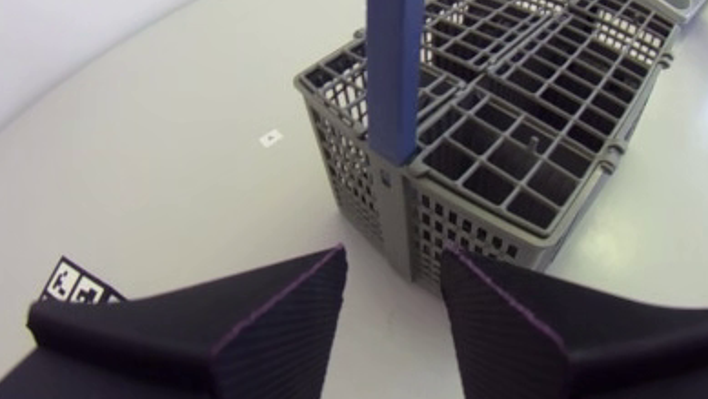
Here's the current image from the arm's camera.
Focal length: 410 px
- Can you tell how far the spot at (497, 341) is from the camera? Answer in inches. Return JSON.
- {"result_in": 2.6}
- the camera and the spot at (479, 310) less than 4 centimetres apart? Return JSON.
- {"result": false}
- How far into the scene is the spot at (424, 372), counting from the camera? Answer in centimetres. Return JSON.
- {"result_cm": 22.4}
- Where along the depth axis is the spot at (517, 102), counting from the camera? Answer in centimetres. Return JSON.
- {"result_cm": 18.1}
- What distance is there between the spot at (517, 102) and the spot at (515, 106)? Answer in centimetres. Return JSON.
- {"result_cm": 1.5}
